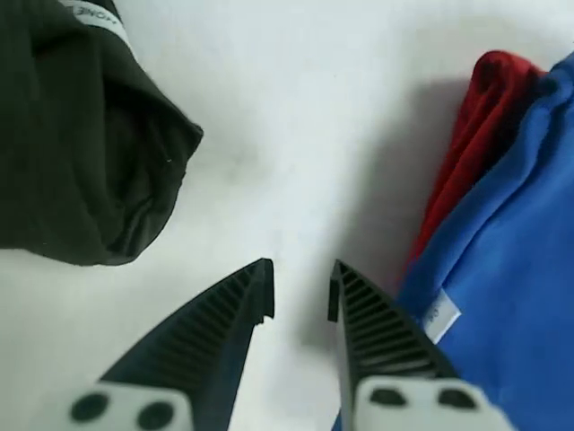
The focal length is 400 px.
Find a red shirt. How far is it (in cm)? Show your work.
Position in the image: (466, 153)
Edges: (420, 225), (518, 56)
Span in pixels = sqrt((518 - 420)^2 + (225 - 56)^2) = 195 px
Real span ≈ 7.2 cm
Depth = focal length * real span / span in pixels = 400 * 7.2 / 195 = 14.8 cm
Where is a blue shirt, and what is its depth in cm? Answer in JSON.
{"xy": [511, 252], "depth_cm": 13.3}
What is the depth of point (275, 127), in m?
0.166
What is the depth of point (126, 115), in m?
0.155
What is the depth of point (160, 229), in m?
0.166
